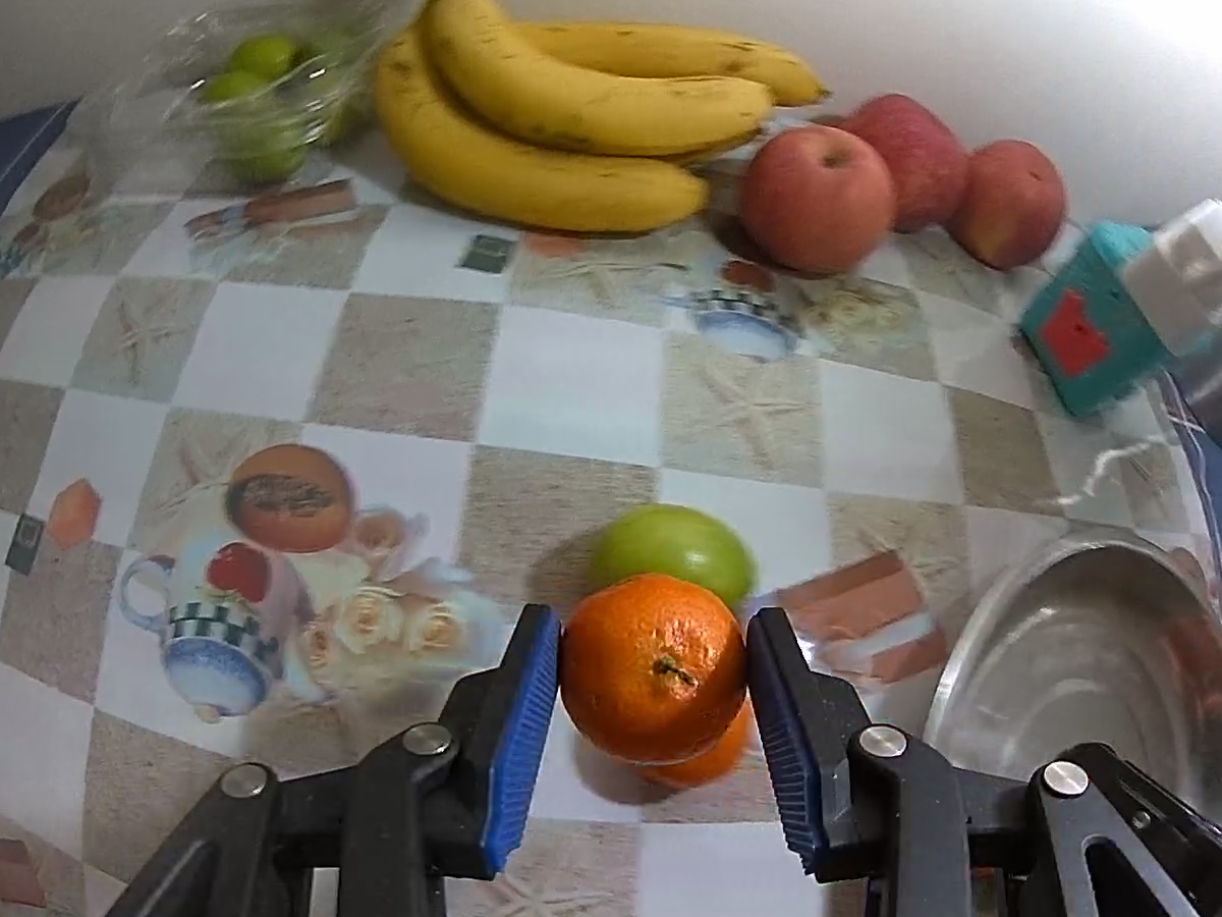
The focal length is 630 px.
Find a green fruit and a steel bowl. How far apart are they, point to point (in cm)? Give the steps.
Green fruit: pixel (661, 537), depth: about 18.0 cm
Steel bowl: pixel (1091, 642), depth: about 22.6 cm
Difference in the image plane: about 21.0 cm
Depth difference = 22.6 - 18.0 = 4.6 cm
Straight-line distance = sqrt(difference in the image plane^2 + depth difference^2) = sqrt(21.0^2 + 4.6^2) = 21.5 cm
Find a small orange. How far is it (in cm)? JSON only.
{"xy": [655, 661], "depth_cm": 11.0}
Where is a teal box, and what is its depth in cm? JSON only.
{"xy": [1096, 348], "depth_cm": 25.7}
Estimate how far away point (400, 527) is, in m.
0.200
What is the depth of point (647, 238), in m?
0.281
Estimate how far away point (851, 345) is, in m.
0.271
